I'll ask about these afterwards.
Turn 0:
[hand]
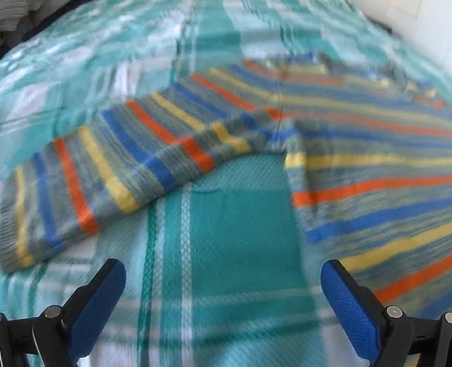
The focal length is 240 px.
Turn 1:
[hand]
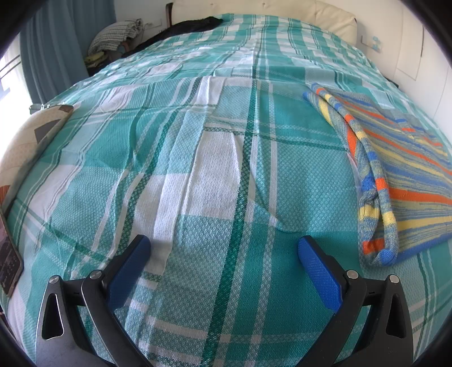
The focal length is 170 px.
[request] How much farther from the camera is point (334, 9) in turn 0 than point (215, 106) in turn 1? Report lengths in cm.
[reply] 67.2
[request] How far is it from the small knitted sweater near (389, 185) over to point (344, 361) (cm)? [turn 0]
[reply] 13.7
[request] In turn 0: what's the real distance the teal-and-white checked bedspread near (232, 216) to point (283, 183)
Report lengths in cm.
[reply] 4.4
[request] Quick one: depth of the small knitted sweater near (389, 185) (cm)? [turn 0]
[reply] 15.9
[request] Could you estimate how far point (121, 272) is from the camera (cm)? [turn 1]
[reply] 6.2
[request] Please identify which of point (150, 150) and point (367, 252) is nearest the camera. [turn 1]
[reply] point (367, 252)
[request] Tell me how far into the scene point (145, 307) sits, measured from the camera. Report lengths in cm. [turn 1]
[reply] 6.8
